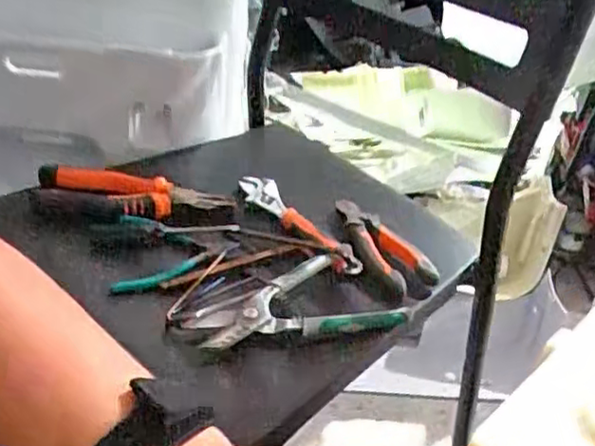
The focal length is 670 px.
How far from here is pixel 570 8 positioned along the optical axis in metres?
0.579

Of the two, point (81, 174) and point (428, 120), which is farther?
point (428, 120)

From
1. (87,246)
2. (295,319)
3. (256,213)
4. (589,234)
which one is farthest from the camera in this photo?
(589,234)

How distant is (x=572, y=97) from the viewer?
1.469 metres

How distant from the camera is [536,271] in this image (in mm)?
1119

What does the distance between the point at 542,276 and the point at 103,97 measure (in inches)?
29.86

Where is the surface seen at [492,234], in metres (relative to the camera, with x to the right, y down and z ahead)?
(0.196, 0.012, 0.674)

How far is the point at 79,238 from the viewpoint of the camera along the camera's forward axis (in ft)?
2.151

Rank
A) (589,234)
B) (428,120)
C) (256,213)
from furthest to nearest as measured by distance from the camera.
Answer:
(589,234), (428,120), (256,213)

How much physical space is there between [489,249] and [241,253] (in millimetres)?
253

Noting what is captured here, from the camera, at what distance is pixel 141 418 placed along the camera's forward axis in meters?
0.241

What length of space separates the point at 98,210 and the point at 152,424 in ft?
1.535

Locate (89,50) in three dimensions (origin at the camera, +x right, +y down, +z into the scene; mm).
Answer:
(-222, -184, 721)

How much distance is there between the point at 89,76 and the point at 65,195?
0.560 ft

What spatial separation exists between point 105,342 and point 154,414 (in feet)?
0.180

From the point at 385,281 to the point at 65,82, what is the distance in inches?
17.81

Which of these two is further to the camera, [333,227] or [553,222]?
[553,222]

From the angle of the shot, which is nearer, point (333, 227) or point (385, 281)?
point (385, 281)

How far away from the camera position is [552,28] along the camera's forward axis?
57.9 centimetres

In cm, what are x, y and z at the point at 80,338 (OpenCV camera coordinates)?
(-9.0, 4.8, 28.0)

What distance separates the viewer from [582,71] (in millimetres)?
1323

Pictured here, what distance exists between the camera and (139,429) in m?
0.242

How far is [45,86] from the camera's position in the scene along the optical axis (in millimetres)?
801
